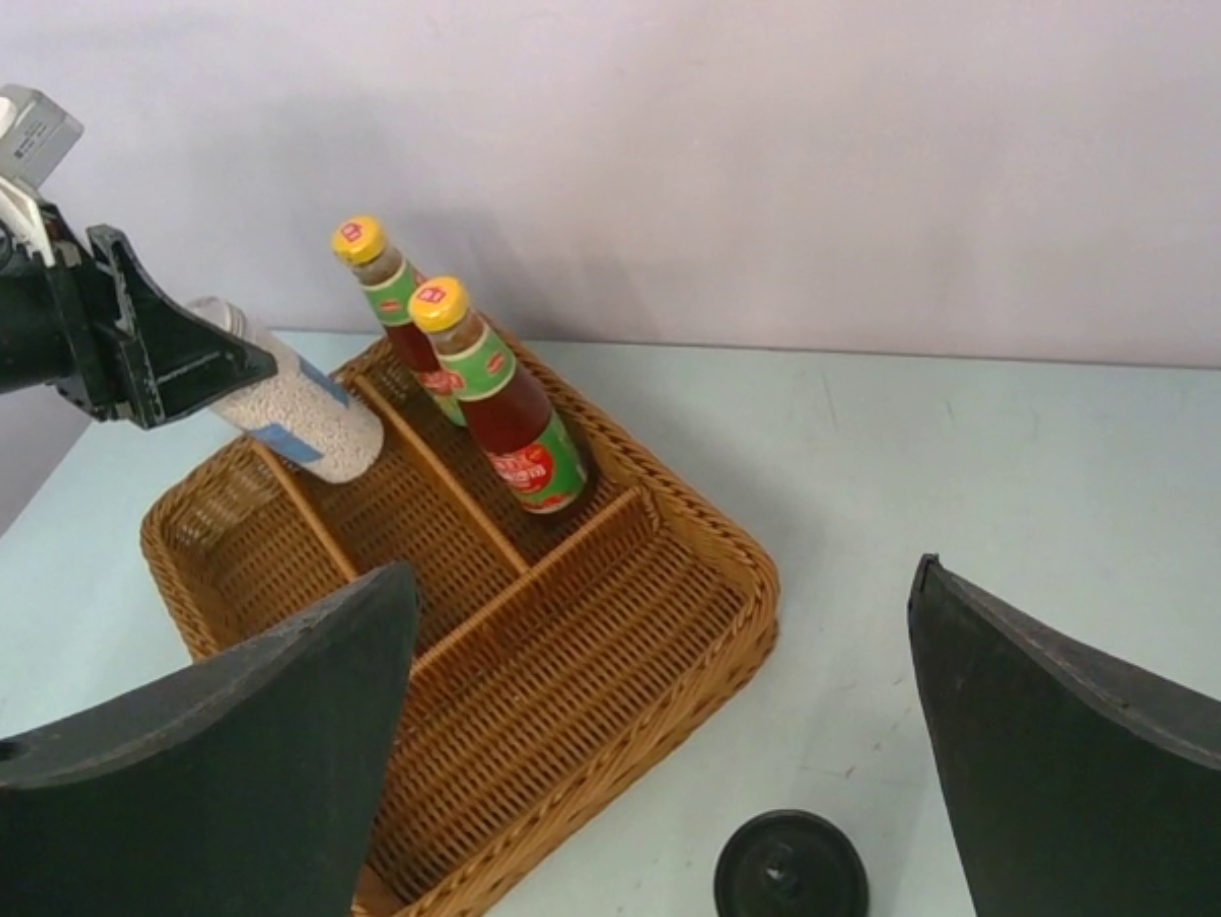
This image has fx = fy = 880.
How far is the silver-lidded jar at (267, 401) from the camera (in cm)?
54.1
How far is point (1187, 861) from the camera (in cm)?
7.2
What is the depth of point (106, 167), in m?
0.724
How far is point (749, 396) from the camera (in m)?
0.648
